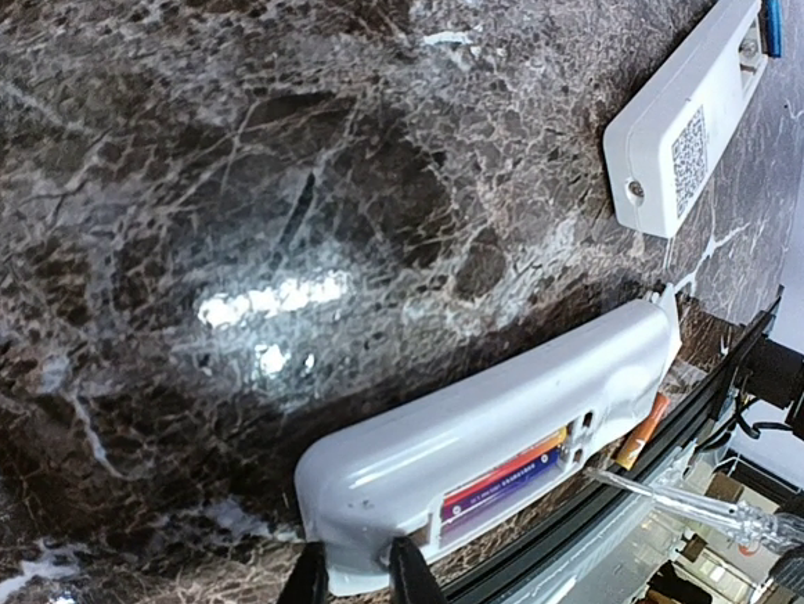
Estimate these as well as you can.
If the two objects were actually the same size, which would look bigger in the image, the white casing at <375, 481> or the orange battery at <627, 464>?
the white casing
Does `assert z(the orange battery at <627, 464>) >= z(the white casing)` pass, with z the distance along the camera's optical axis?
yes
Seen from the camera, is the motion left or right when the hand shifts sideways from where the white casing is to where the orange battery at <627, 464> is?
right
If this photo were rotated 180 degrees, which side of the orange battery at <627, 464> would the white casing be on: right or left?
right
